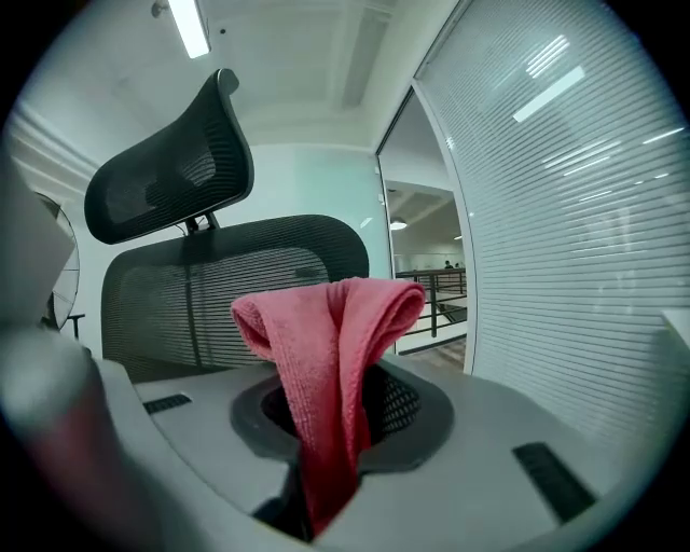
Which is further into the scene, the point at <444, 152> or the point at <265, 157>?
The point at <265, 157>.
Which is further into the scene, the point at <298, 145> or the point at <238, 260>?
The point at <298, 145>.
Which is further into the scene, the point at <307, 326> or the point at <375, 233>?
The point at <375, 233>.
